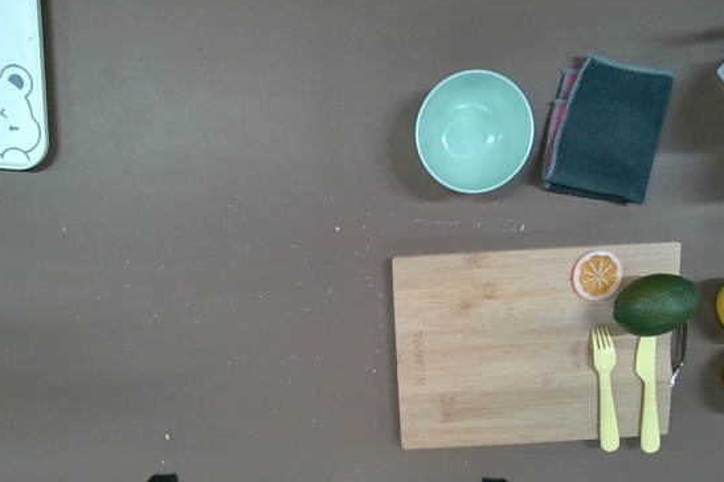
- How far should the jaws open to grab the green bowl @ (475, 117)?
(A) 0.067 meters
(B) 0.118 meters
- B
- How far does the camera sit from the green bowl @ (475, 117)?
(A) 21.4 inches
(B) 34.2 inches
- A
